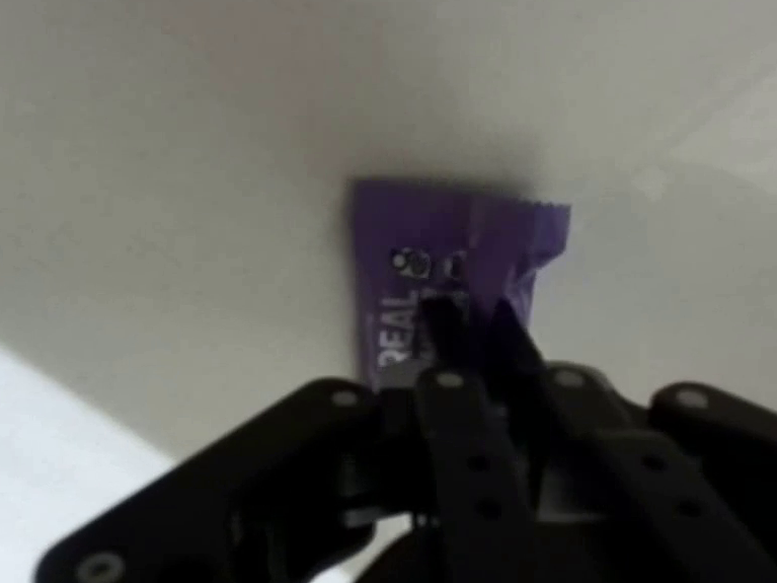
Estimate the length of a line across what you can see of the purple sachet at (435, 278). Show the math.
Real span ≈ 4.2 cm
Edges: (353, 284), (537, 272)
Span in the image = √((537 − 353)² + (284 − 272)²) = 184 px
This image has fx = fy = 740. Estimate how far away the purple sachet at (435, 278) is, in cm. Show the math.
Depth = focal length × real span ÷ span in the image = 740 × 4.2 ÷ 184 = 16.9 cm
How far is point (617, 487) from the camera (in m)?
0.09
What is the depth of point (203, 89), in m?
0.16
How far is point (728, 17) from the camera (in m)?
0.16
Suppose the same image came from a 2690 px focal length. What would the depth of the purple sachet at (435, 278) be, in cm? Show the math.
Depth = focal length × real span ÷ span in the image = 2690 × 4.2 ÷ 184 = 61.4 cm
